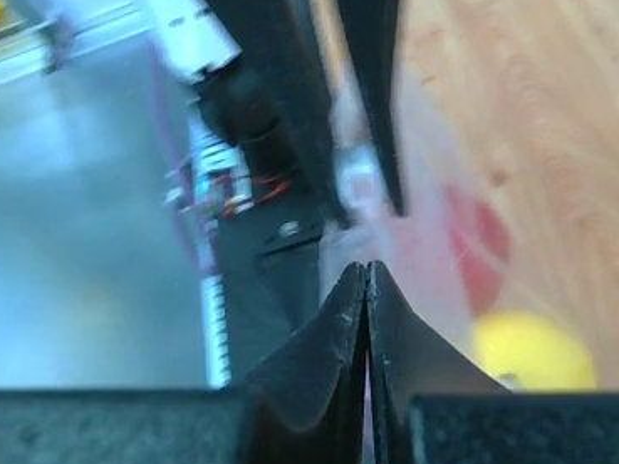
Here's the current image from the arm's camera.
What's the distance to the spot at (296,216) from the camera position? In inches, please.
22.0 inches
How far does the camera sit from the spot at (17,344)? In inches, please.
23.6 inches
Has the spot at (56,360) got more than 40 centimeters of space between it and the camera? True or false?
true
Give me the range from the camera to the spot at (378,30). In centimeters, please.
12.2 centimeters
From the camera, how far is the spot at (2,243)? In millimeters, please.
669 millimeters
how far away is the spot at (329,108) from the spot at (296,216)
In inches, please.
16.5 inches
